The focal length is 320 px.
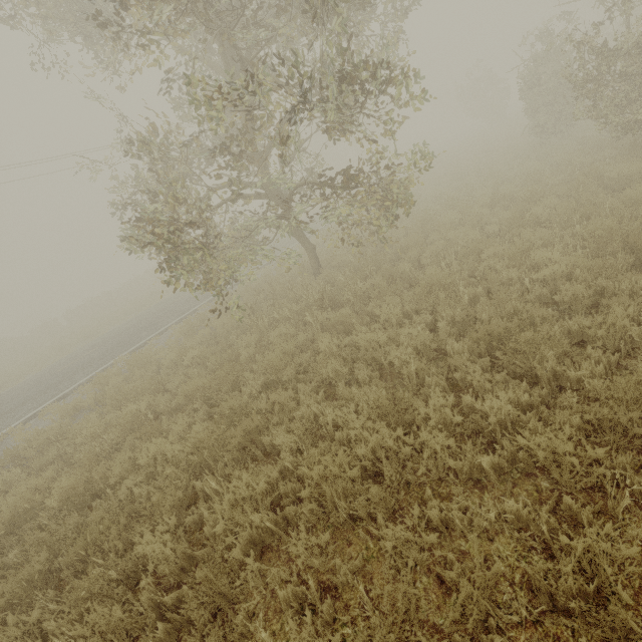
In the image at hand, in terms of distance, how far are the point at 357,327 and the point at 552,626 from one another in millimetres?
4856

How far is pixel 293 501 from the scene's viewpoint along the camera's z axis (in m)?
3.95

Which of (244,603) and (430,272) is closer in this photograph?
(244,603)

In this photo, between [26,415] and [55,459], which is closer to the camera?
[55,459]

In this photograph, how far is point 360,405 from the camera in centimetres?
454

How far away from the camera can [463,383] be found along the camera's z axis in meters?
4.59

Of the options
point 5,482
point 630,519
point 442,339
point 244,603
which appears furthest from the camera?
point 5,482

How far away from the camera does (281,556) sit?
3527 mm

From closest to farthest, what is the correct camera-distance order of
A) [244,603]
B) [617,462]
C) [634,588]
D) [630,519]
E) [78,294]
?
[634,588], [630,519], [617,462], [244,603], [78,294]

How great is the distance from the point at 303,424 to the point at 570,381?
356cm

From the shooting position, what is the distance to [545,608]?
2383 millimetres

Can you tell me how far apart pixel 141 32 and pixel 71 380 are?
11.5 m

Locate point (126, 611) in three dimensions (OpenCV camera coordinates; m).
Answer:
(-2.10, 3.15, 3.48)

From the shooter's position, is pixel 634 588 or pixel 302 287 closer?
pixel 634 588

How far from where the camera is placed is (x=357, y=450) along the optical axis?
365 centimetres

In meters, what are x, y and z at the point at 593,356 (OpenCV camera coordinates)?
(3.24, 0.42, 3.82)

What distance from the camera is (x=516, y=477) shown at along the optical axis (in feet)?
10.7

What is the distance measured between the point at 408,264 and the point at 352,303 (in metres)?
1.74

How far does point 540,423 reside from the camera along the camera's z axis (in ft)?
10.2

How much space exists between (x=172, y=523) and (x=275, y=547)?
141cm

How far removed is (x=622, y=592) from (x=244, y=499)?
366cm

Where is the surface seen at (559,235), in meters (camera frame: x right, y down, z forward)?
(4.95, -1.78, 6.66)

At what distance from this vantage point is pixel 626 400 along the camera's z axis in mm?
3107
